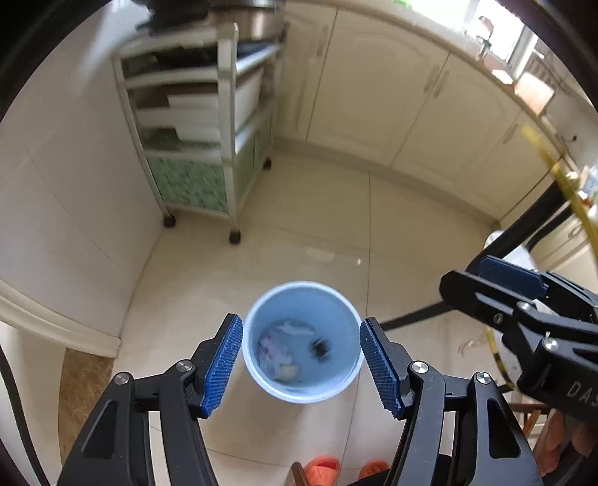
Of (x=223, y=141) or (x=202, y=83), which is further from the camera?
(x=223, y=141)

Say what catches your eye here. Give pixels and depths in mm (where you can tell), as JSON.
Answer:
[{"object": "black wad", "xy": [320, 347]}, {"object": "white wheeled shelf cart", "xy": [208, 122], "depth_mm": 478}, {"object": "light blue trash bin", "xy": [257, 318]}]

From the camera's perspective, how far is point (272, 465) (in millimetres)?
552

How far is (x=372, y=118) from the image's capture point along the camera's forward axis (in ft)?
2.817

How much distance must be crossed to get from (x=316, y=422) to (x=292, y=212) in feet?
2.636

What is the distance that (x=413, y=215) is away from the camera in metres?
1.110

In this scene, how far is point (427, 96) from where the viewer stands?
2.227ft

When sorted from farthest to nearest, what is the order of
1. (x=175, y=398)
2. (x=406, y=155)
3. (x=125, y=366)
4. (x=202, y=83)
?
1. (x=406, y=155)
2. (x=125, y=366)
3. (x=202, y=83)
4. (x=175, y=398)

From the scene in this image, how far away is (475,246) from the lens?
1118mm

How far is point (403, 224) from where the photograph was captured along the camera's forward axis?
106.8 centimetres

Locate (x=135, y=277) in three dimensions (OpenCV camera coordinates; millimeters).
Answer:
(-599, 42, 707)

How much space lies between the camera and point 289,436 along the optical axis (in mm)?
609

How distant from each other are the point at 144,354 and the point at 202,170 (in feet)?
2.086

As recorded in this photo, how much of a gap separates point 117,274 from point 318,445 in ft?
2.749

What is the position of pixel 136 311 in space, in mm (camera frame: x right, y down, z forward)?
(-600, 166, 704)

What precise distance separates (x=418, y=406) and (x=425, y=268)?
105.0 centimetres

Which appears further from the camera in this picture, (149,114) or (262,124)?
(262,124)

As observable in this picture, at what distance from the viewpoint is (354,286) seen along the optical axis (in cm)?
88.1
